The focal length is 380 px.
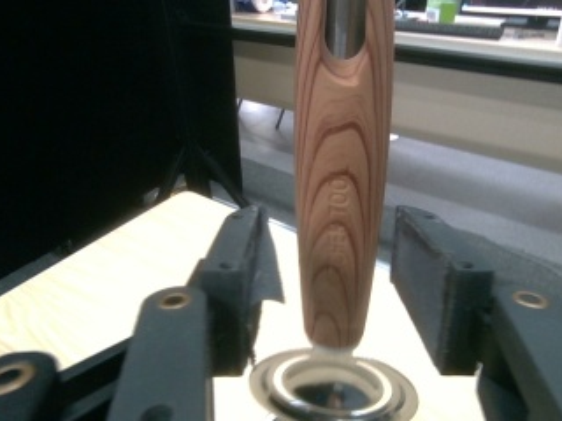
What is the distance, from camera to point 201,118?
4.997 feet

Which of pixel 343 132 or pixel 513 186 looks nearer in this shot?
pixel 343 132

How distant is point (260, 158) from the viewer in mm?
2119

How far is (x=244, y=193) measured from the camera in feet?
6.04

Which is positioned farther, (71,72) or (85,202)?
(85,202)

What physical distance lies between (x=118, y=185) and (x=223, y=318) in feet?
4.57

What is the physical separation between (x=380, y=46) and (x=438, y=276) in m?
0.05

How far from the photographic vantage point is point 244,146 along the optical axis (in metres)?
2.24

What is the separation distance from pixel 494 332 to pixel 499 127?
148.6cm

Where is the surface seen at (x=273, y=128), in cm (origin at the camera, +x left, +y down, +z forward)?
(4.8, -51.9, 243.1)

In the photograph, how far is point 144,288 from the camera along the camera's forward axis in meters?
0.53

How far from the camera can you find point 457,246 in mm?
80

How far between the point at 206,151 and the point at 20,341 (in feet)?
3.98

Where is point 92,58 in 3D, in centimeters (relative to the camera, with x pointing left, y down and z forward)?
(54.7, -44.2, 112.1)

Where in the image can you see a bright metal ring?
(331, 386)

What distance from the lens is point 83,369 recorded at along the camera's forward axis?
63mm

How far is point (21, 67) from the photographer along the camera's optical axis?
3.215ft

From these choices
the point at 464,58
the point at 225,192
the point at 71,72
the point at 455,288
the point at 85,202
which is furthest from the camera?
the point at 225,192
